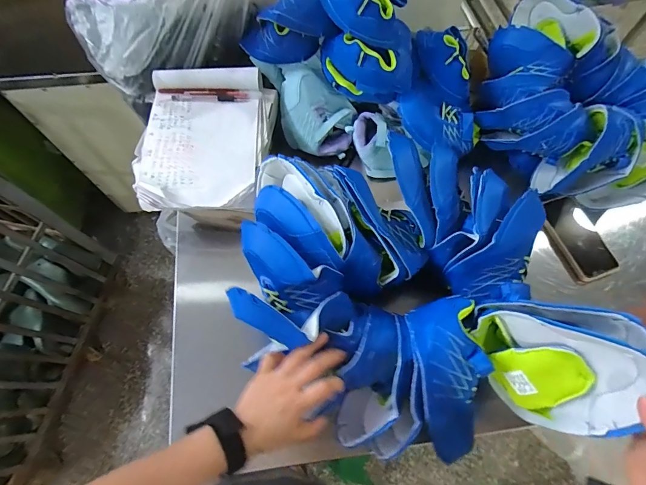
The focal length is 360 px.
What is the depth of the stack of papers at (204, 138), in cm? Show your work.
Edge pixels: (137, 143), (271, 142)
True size ≈ 23.0 cm
Size in pixels = √((271 − 137)² + (143 − 142)²) = 134 px
Depth = focal length × true size / size in pixels = 360 × 23.0 / 134 = 61.8 cm
